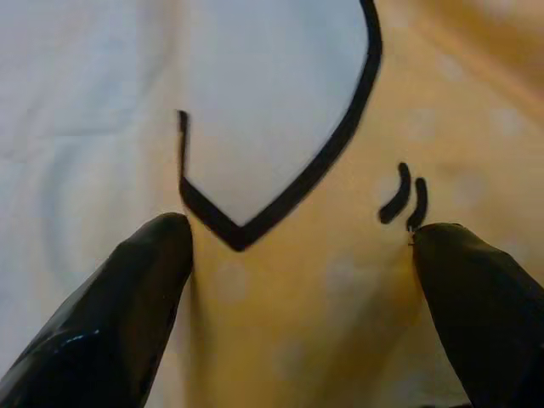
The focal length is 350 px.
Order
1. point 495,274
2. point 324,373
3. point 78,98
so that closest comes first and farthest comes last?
point 495,274 < point 324,373 < point 78,98

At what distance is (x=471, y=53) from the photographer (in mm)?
106

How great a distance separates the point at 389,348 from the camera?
0.095 meters

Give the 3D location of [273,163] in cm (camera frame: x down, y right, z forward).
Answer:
(-1.2, 0.0, 10.1)

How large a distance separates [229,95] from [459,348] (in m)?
0.091

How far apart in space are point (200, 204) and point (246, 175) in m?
0.016

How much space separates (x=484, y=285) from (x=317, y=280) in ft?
0.129

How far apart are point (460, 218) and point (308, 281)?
1.89 inches

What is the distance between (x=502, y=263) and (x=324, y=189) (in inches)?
1.85

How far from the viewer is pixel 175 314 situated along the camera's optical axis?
0.090 m

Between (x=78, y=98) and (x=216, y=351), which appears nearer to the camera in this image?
(x=216, y=351)

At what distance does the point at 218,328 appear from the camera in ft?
0.314

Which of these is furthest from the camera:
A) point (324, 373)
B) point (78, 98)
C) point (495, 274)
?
point (78, 98)

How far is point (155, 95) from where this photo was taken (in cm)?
12.1

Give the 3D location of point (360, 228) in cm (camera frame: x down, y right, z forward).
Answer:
(0.6, 2.4, 9.7)

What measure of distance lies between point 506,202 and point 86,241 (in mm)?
128

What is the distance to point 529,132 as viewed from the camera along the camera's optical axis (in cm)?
10.2

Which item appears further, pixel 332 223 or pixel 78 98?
pixel 78 98

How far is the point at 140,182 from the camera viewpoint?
0.367 ft

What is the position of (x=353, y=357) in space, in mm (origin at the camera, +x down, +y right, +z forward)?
(41, 21, 94)

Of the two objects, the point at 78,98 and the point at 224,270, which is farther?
the point at 78,98

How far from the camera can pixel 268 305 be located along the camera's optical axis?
0.094m

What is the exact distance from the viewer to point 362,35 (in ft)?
0.351
